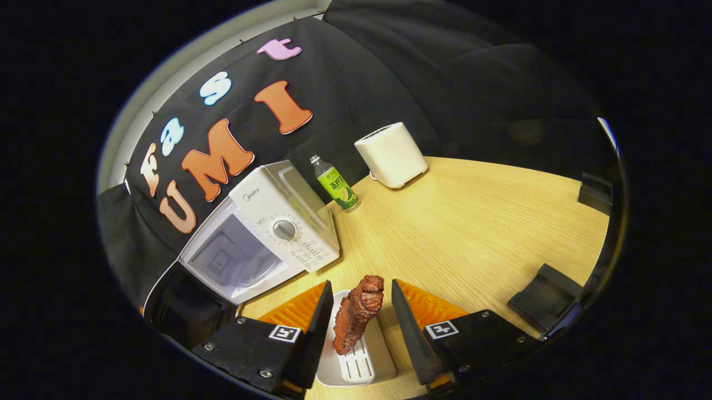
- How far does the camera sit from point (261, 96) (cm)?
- 55.5 centimeters
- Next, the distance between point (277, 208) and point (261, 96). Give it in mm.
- 682 millimeters
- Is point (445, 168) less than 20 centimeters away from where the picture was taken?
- no
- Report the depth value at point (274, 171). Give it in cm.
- 29.5 centimeters
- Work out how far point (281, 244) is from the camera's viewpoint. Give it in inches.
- 11.2 inches
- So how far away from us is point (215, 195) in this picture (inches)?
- 25.1 inches
